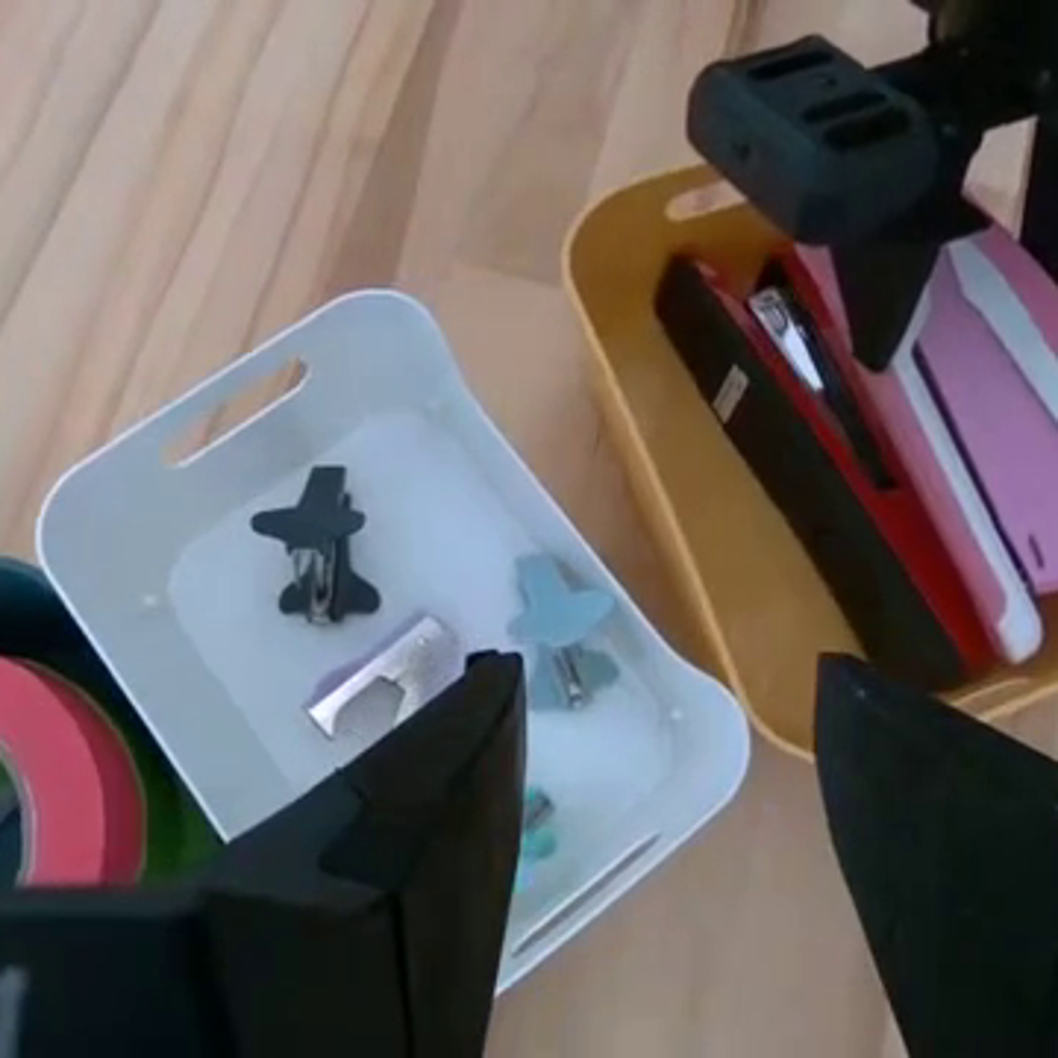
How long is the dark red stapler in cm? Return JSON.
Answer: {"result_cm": 17.6}
